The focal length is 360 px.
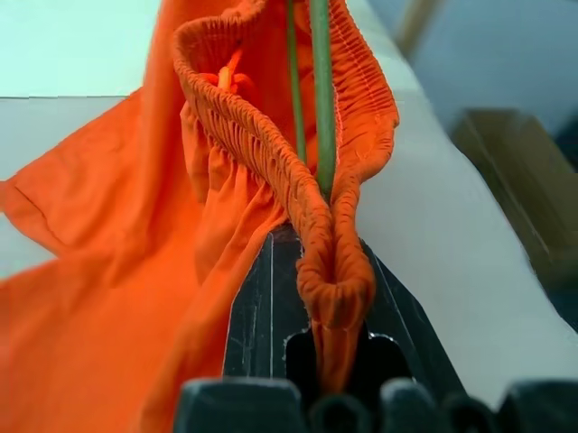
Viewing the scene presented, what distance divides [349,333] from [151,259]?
22.9 cm

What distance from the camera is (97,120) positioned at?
35.6 cm

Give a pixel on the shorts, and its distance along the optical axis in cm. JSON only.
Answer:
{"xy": [272, 135], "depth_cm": 8.6}

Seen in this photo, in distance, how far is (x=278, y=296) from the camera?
63mm

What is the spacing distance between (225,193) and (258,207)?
2.1 cm

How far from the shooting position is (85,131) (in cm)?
34.3

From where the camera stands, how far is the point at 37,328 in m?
0.228

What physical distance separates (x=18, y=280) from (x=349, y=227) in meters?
0.265

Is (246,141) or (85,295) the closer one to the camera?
(246,141)

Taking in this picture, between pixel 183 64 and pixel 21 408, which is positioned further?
pixel 21 408

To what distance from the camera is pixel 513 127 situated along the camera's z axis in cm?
92.8

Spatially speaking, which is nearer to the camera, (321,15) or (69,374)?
(321,15)

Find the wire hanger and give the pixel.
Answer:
[318, 100]

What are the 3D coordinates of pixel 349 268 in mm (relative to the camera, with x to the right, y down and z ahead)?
(12, 9, 64)

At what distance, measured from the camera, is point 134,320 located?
0.781 ft

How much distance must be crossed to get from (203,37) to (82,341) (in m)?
0.204

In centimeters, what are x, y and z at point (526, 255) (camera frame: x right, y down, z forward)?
(27.0, 4.5, 40.0)

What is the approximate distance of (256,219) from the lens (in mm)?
105

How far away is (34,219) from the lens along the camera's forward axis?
11.12 inches
